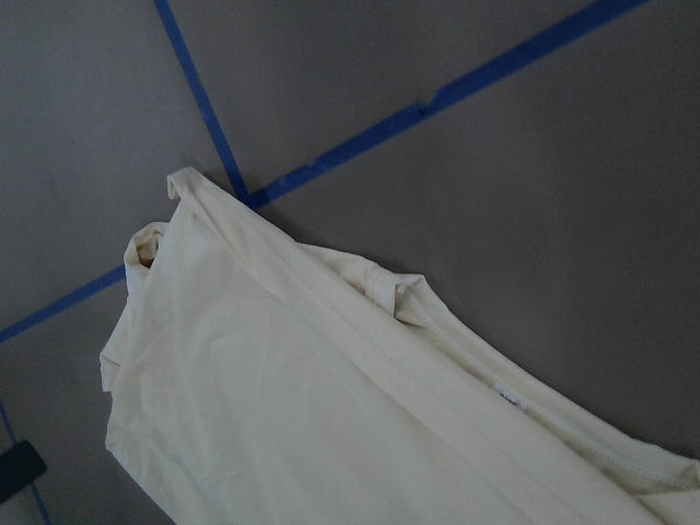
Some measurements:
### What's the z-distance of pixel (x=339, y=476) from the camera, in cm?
32 cm from the camera.

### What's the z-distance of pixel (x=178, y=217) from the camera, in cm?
34 cm from the camera.

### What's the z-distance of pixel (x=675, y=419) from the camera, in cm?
23 cm from the camera.

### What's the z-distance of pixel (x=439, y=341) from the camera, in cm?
27 cm from the camera.

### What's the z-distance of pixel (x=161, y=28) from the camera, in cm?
32 cm from the camera.

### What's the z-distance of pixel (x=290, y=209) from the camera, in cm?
30 cm from the camera.

